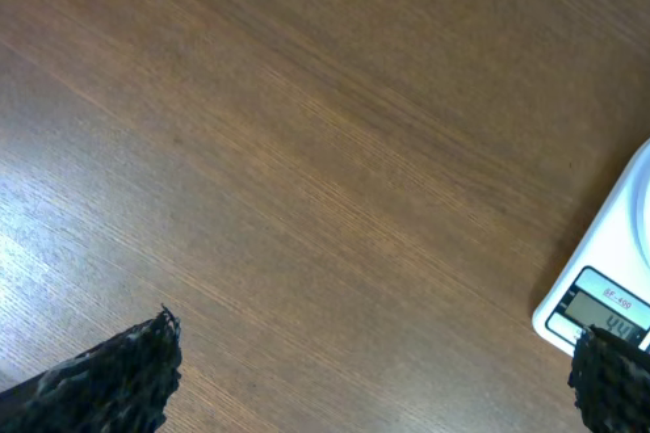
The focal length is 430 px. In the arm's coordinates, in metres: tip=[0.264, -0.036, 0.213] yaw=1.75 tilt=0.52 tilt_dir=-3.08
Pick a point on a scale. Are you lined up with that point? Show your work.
Scale: at (641, 288)
Where the gripper would land: (363, 261)
Gap right in the picture ≈ 0.201 m
Gap up in the picture ≈ -0.018 m
Picture right, in the arm's axes = (cos(yaw), sin(yaw)) = (cos(1.75), sin(1.75)) = (-0.178, 0.984)
Picture up, in the arm's axes = (-sin(yaw), cos(yaw)) = (-0.984, -0.178)
Move = gap right * picture right + gap up * picture up = 0.201 * (-0.178, 0.984) + (-0.018) * (-0.984, -0.178) = (-0.018, 0.201) m
Target = tip + move = (0.264, -0.036) + (-0.018, 0.201) = (0.246, 0.165) m
Distance to move = sqrt((-0.018)^2 + 0.201^2) = 0.202 m
Lined up (within 0.02 m)? 0.202 >= 0.02, so no
